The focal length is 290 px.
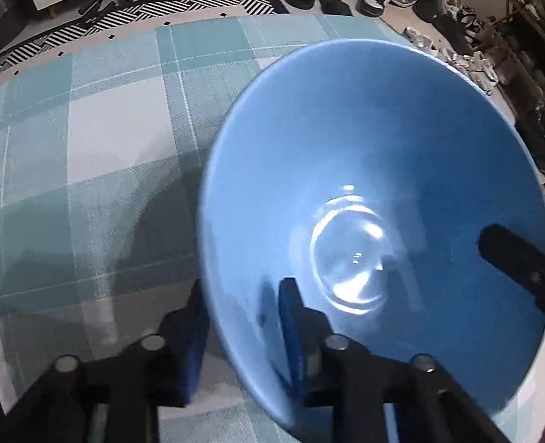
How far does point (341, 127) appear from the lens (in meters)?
0.141

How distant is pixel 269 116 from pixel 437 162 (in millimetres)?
110

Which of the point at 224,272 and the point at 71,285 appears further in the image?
the point at 71,285

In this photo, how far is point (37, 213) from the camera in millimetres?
149

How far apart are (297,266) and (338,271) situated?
1.11 inches

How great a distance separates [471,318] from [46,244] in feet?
0.836

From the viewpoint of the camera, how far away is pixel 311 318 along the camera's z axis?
91 millimetres

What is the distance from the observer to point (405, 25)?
39.61 inches

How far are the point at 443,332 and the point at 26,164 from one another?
29.1 cm

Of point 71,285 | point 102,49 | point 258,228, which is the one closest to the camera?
point 258,228

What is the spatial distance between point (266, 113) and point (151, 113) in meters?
0.120

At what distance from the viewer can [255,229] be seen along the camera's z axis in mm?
111

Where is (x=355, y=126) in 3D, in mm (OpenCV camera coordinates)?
(44, -49, 144)

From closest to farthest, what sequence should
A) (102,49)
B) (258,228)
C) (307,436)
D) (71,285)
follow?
(307,436) < (258,228) < (71,285) < (102,49)

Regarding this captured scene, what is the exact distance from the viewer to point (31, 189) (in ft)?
0.497

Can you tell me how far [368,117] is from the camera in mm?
143

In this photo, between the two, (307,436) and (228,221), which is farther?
(228,221)

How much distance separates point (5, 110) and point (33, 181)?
0.095 meters

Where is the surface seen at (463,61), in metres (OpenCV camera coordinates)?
(0.775, -0.613, 0.851)

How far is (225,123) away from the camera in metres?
0.085

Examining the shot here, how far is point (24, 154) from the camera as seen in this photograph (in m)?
0.156

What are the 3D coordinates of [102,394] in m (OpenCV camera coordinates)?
(-0.046, 0.049, 0.061)

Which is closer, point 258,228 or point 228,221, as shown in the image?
point 228,221
